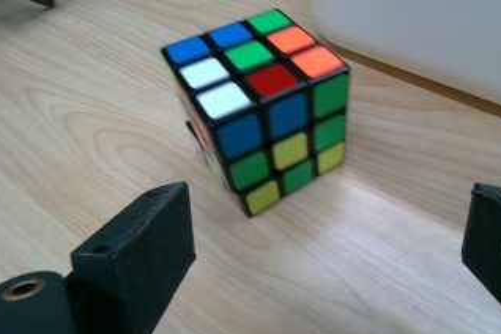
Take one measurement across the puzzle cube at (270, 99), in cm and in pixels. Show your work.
Real size ~ 7.5 cm
Edges: (239, 22), (306, 184)
Apparent size = sqrt((306 - 239)**2 + (184 - 22)**2) = 175 px
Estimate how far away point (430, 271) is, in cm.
13.5
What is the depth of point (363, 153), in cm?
17.3
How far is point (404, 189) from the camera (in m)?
0.16
